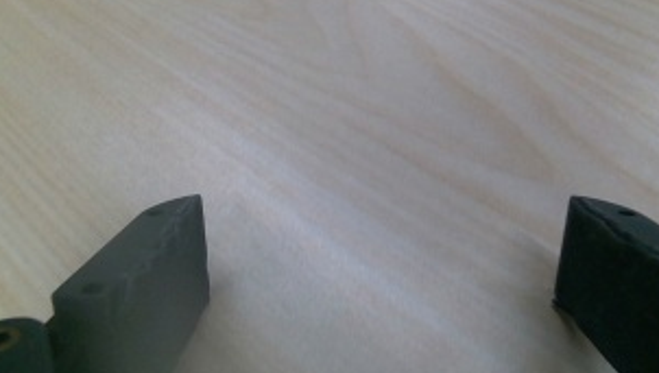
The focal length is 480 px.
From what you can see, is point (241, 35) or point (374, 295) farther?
point (241, 35)

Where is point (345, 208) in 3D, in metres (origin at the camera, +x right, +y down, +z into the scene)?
(0.004, 0.005, 0.113)

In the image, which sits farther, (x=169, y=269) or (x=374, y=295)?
(x=374, y=295)

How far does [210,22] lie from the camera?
146 millimetres

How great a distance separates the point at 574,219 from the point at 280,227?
0.203 feet

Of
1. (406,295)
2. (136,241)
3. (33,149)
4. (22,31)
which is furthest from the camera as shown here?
(22,31)

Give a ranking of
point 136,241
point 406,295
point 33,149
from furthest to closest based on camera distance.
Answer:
point 33,149 > point 406,295 > point 136,241

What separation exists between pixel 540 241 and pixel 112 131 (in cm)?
11.1

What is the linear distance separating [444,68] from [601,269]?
7.6 centimetres

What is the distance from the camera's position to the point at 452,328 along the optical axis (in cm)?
9.9

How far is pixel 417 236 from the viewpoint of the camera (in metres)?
0.109

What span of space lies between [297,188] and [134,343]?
0.195ft

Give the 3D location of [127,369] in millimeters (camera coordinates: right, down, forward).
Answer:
(-26, 24, 62)

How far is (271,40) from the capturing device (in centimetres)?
14.2

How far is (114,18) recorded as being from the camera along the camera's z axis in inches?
5.83

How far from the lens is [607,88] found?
0.131m

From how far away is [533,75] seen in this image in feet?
0.437

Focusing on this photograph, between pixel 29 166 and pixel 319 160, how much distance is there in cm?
7.3

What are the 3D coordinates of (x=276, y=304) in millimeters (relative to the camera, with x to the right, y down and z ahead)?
(-11, 25, 102)

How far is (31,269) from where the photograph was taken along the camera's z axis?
107 millimetres

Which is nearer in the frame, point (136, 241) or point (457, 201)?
point (136, 241)

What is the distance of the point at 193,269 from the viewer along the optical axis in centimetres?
8.4

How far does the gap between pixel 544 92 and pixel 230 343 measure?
0.104 metres
